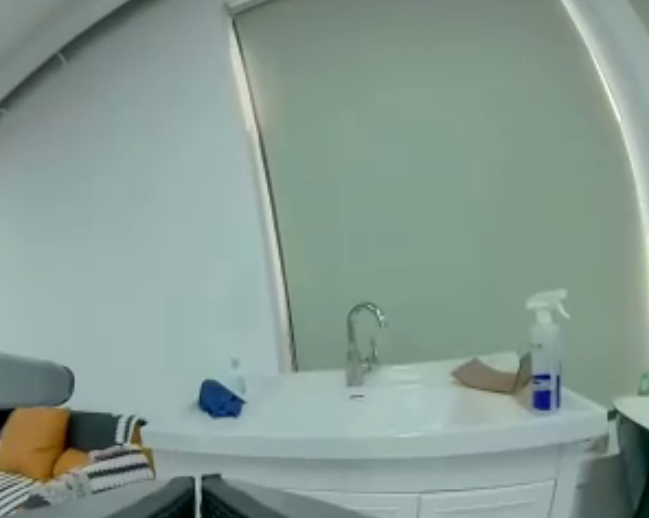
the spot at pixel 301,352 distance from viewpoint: 131.3 centimeters
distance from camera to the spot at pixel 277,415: 83.6 centimeters
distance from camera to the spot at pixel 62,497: 60.7 centimeters
